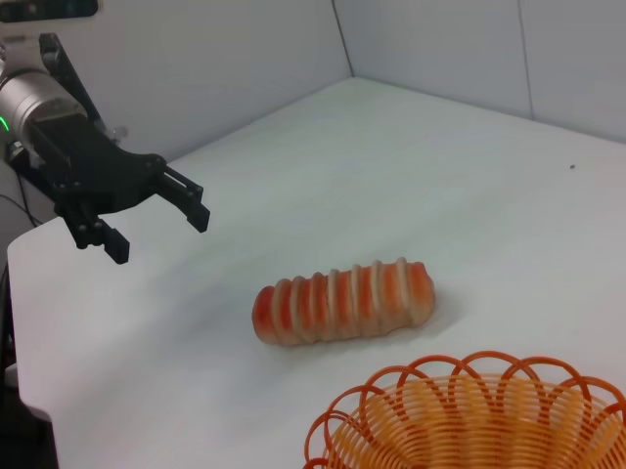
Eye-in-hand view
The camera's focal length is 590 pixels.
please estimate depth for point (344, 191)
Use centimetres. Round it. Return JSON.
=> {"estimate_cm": 66}
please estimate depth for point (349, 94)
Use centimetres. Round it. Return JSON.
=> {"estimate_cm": 93}
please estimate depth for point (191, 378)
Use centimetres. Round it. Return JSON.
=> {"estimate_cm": 48}
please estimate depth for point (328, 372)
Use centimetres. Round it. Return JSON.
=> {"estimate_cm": 43}
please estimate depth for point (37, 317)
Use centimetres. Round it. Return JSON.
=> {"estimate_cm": 65}
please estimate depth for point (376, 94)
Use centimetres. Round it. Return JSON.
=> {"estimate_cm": 89}
